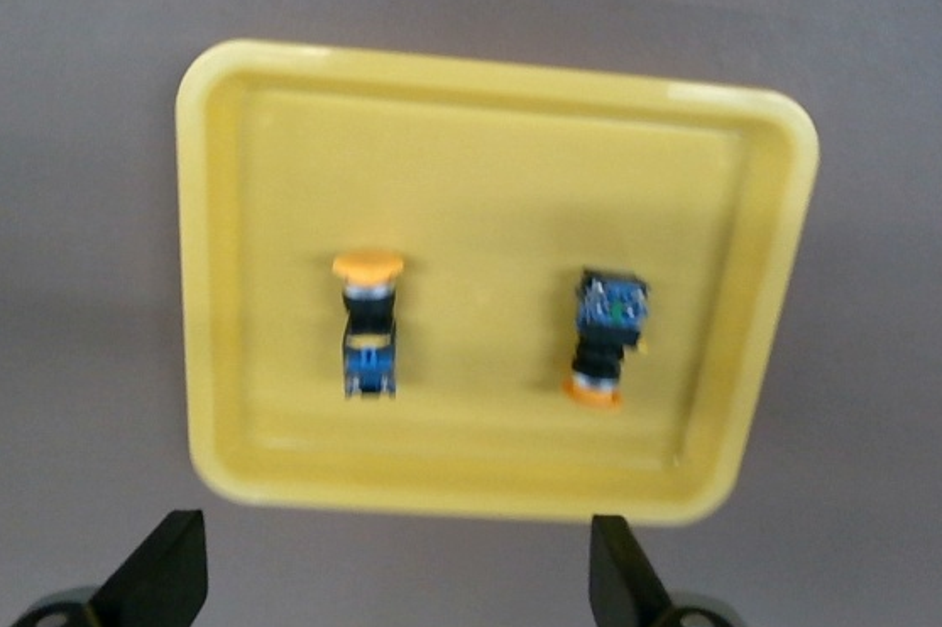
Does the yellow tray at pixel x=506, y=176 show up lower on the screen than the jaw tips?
No.
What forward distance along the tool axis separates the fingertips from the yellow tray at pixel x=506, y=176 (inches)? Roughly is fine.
Looks like 8 in.
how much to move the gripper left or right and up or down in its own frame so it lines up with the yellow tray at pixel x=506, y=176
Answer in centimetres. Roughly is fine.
You'd move 4 cm right and 10 cm up.
